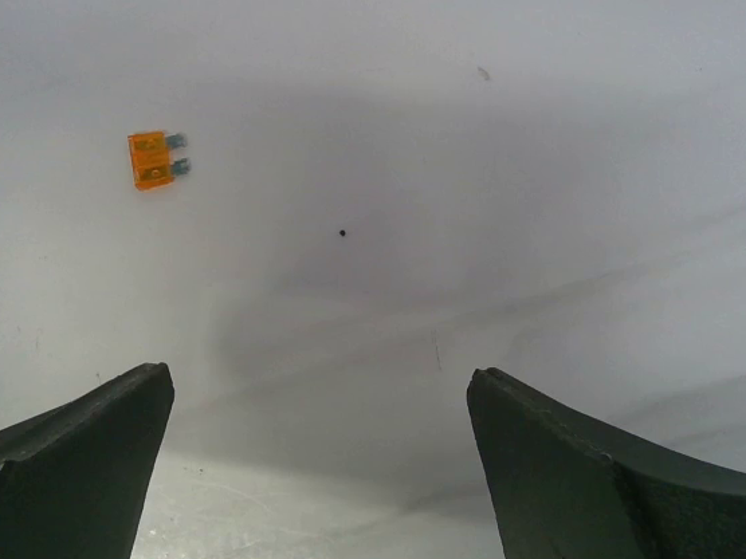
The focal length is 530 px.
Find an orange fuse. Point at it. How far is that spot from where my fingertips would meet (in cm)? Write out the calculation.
Where the fingertips would meet: pixel (309, 378), depth: about 14.9 cm
Orange fuse: pixel (152, 149), depth: about 18.1 cm
Ahead = object depth - fingertip depth = 18.1 - 14.9 = 3.2 cm
Right of the fingertips: about -5.5 cm
Down from the fingertips: about -7.5 cm
Total distance = sqrt(ahead^2 + right^2 + down^2) = sqrt(3.2^2 + (-5.5)^2 + (-7.5)^2) = 9.8 cm
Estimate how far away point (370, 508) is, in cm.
16.8
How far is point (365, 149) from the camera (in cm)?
17.6
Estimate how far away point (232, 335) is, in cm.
17.6
